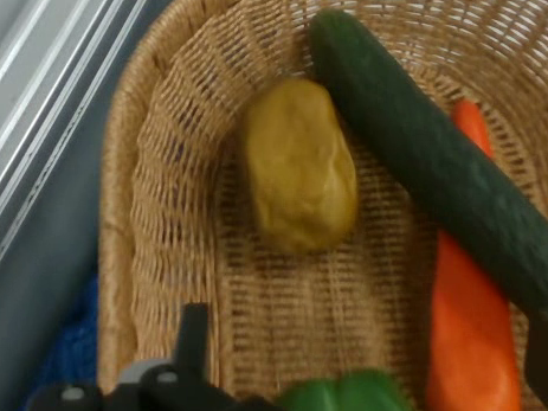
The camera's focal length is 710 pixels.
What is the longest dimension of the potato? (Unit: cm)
9
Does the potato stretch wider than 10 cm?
no
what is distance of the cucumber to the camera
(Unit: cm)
34
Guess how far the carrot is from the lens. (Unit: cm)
32
